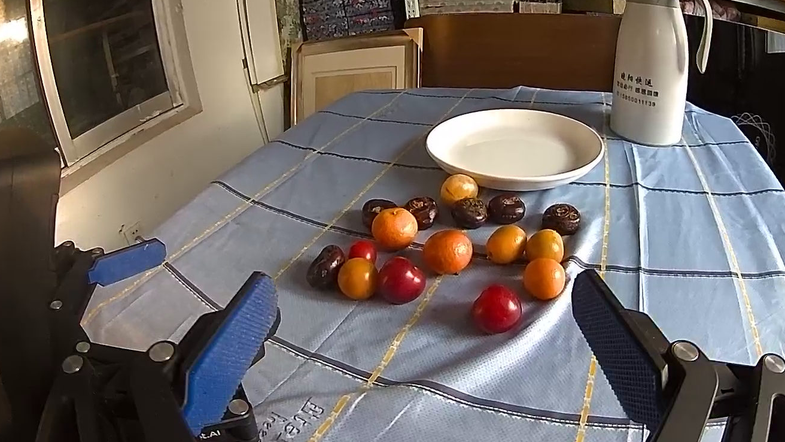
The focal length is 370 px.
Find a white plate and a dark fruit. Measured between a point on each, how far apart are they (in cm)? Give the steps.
White plate: at (520, 150), depth ~ 55.6 cm
Dark fruit: at (507, 209), depth ~ 39.6 cm
Gap in the image plane ~ 9.4 cm
Depth gap = 55.6 - 39.6 = 16.0 cm
Total distance = sqrt(gap in the image plane**2 + depth gap**2) = sqrt(9.4**2 + 16.0**2) = 18.6 cm
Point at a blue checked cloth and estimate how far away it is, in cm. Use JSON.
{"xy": [401, 423], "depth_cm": 20.2}
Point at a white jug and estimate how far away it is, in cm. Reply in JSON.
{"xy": [650, 82], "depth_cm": 50.2}
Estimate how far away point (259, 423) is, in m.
0.193
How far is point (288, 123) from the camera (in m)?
1.782
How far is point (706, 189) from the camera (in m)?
0.402
